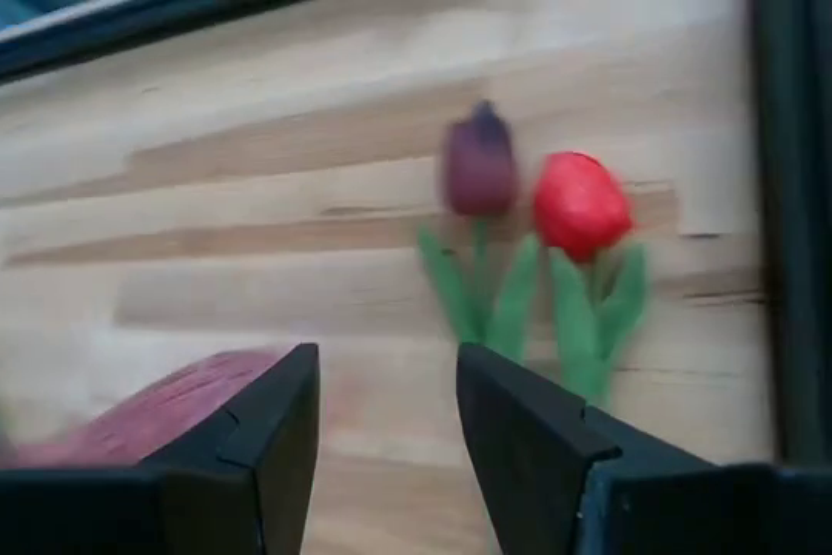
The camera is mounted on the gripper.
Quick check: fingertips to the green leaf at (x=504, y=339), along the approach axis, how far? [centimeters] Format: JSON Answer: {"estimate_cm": 10.2}
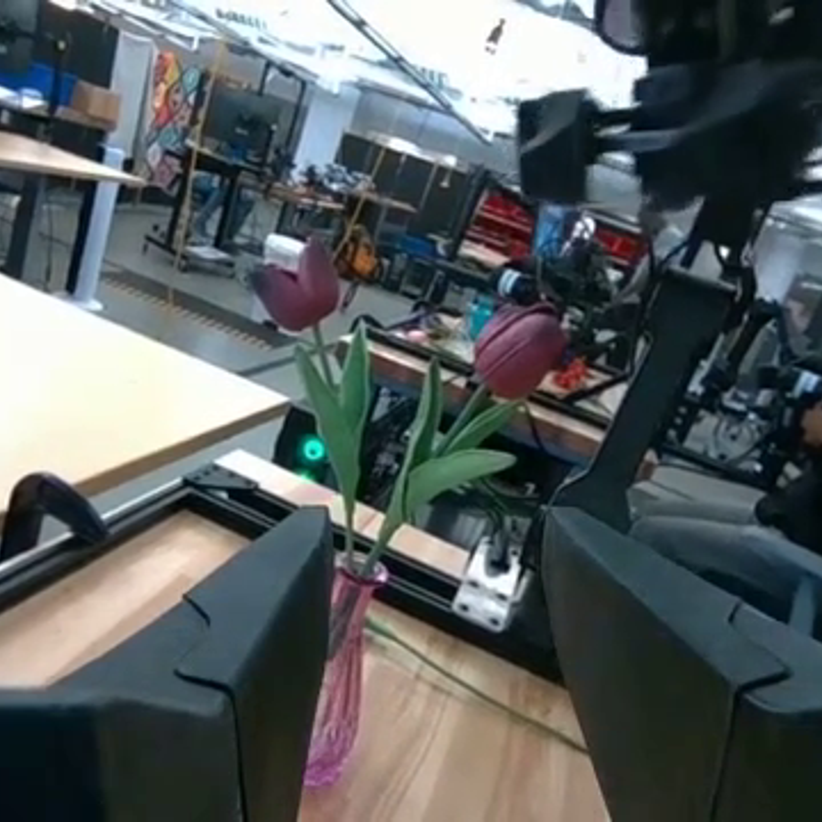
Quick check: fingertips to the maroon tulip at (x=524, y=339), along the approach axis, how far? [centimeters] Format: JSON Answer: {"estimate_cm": 24.7}
